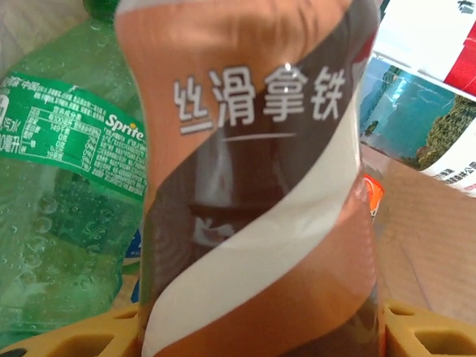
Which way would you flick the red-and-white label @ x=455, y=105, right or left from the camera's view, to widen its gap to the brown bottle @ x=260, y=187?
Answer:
Right
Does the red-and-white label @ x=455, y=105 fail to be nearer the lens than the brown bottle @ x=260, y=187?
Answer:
Yes
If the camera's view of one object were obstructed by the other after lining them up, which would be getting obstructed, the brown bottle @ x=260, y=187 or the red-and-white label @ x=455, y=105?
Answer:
The red-and-white label
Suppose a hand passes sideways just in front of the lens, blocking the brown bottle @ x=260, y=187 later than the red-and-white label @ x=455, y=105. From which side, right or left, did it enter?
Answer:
Right
